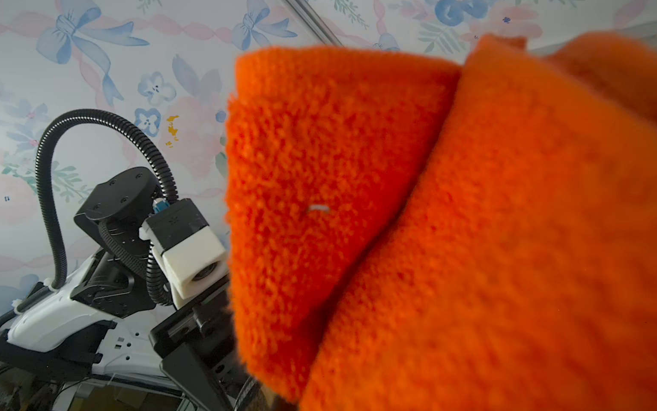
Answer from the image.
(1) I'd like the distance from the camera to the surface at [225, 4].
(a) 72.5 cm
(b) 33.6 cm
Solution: (a)
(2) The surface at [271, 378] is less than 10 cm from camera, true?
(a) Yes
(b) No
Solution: (a)
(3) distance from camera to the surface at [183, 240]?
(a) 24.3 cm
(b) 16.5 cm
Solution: (b)
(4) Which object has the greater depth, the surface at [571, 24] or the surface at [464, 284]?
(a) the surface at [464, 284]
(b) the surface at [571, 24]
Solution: (b)
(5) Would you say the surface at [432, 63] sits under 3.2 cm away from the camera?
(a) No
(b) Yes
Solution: (a)
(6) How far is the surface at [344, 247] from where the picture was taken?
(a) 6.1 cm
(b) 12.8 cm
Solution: (a)
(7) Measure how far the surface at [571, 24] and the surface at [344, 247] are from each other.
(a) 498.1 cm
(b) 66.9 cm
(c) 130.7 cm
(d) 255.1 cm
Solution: (b)
